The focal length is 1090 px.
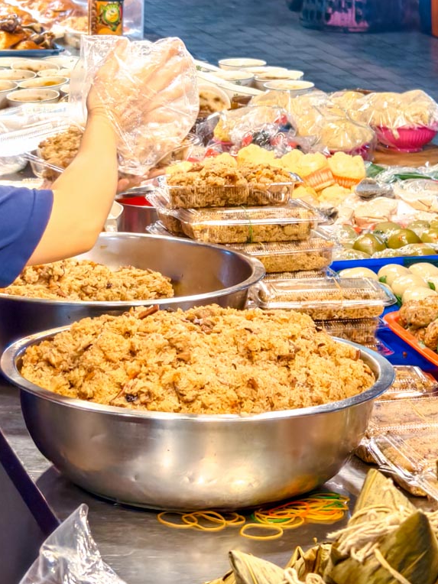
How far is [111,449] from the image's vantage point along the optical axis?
170cm

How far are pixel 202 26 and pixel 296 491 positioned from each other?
11145mm

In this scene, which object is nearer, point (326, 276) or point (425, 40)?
point (326, 276)

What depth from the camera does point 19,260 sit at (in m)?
1.63

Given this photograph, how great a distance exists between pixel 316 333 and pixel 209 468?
0.44m

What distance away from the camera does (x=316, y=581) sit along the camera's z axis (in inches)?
43.5

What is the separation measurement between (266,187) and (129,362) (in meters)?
1.20

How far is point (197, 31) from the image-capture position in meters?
12.2

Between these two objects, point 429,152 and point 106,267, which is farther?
point 429,152

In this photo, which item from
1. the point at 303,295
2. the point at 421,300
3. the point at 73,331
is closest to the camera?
the point at 73,331

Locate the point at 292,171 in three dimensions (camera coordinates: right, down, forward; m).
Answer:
(0.27, -0.44, 3.98)

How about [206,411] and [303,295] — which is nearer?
[206,411]

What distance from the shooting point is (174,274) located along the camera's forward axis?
8.74 feet

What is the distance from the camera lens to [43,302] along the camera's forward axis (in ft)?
7.24

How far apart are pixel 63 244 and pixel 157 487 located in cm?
41

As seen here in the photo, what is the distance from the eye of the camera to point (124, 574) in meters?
1.60

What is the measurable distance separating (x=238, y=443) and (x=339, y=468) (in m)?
0.24

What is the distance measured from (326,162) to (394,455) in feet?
7.71

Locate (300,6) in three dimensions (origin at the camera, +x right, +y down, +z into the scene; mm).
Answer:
(970, -3417, 13165)

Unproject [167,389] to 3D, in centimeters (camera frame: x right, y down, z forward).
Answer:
(-8, 16, 177)

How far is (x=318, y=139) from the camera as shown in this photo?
436 cm

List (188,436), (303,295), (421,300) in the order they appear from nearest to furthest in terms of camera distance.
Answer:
(188,436) → (303,295) → (421,300)

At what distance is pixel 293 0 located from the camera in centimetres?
1319
